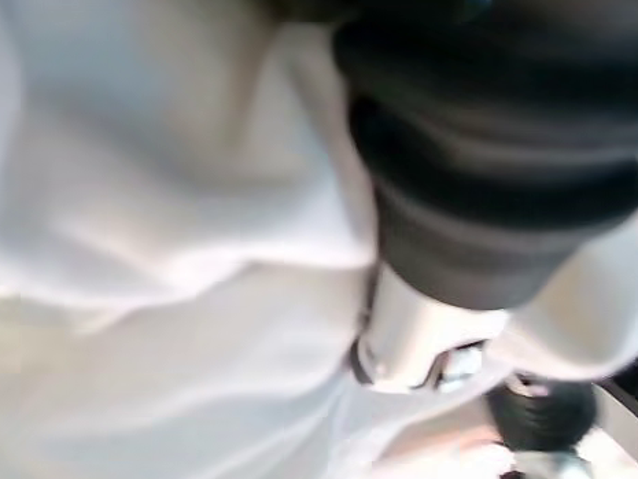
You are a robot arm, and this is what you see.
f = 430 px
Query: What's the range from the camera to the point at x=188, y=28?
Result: Roughly 65 millimeters from the viewpoint.
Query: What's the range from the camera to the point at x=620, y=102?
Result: Roughly 54 millimeters from the viewpoint.
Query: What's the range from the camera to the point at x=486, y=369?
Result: Roughly 119 millimeters from the viewpoint.
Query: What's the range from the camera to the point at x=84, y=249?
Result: Roughly 65 millimeters from the viewpoint.
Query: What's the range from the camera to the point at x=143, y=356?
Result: Roughly 85 millimeters from the viewpoint.
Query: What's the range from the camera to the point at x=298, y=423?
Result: Roughly 108 millimeters from the viewpoint.
